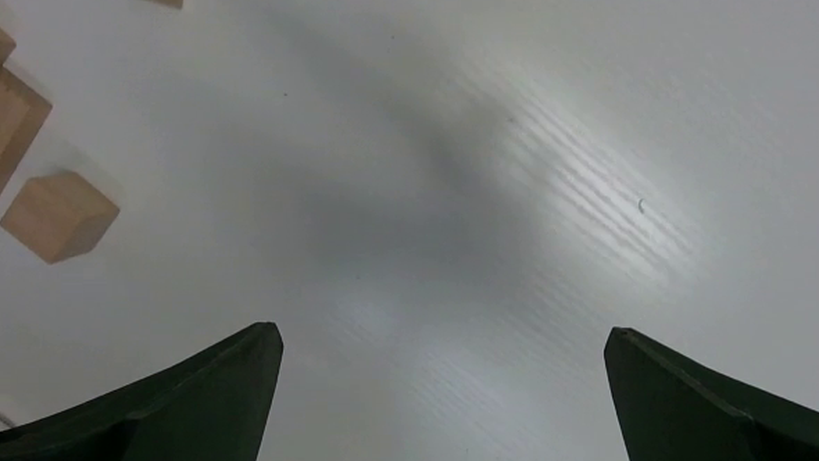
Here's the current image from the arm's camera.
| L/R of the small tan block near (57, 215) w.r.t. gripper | left |
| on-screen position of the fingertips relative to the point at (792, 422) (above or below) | above |
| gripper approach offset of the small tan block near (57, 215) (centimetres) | 10 |
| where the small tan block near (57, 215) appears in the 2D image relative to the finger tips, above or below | above |
